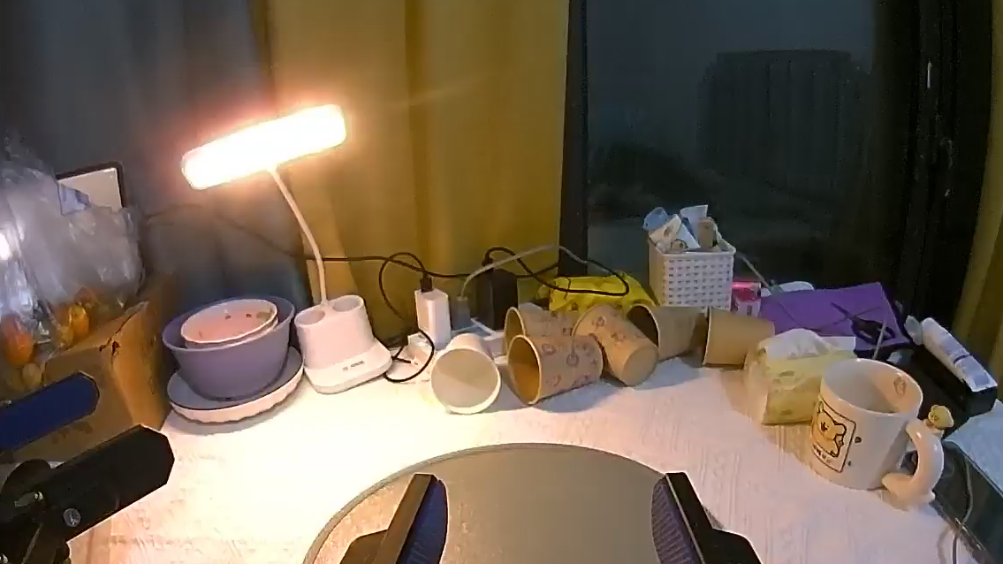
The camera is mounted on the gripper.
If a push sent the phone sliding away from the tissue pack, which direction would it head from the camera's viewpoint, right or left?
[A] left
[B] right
B
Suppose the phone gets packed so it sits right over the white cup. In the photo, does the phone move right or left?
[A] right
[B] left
B
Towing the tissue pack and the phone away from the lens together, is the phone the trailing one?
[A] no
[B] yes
B
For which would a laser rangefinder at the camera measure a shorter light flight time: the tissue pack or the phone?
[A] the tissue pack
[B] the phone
B
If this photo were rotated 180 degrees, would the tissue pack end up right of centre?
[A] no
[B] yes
A
